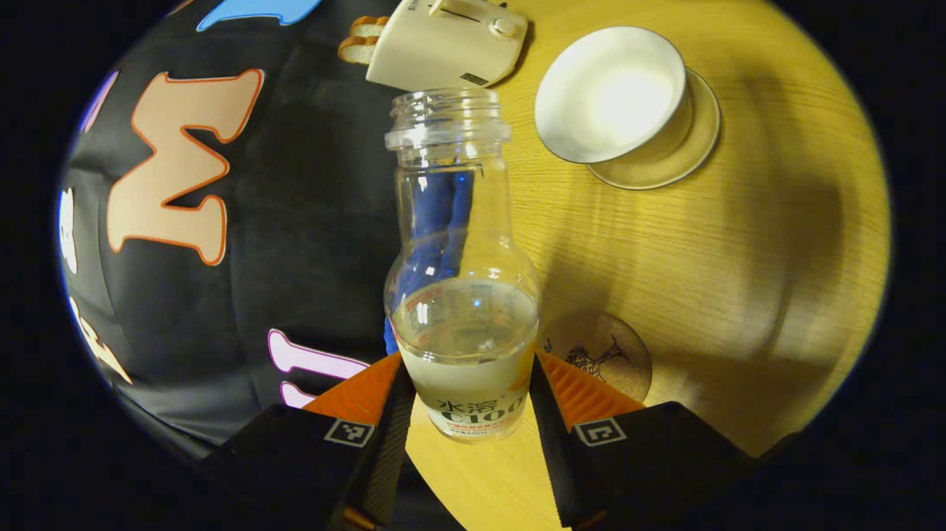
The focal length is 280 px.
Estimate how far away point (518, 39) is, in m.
0.240
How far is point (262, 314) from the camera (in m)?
0.385
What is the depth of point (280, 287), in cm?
39.9
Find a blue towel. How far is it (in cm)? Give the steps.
Location: (444, 201)
Endpoints: (412, 229), (465, 237)
Apparent size = sqrt((465 - 412)^2 + (237 - 229)^2) = 54 px
Actual size: about 1.7 cm
Depth = focal length * actual size / apparent size = 280 * 1.7 / 54 = 8.8 cm
